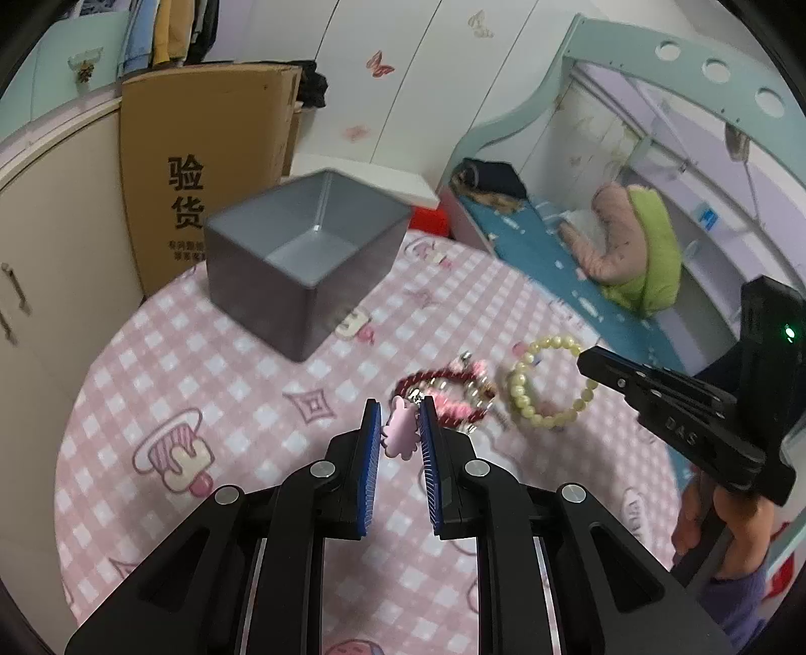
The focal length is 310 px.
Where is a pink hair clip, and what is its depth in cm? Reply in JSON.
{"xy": [401, 435], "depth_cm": 12.7}
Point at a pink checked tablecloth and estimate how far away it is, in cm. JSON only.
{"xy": [202, 383], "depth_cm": 16.2}
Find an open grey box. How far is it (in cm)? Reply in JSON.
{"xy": [303, 252], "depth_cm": 26.5}
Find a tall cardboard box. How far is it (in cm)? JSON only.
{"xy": [202, 167], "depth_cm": 56.7}
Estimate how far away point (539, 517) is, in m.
0.063
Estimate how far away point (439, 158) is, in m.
1.365
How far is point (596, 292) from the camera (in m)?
1.191
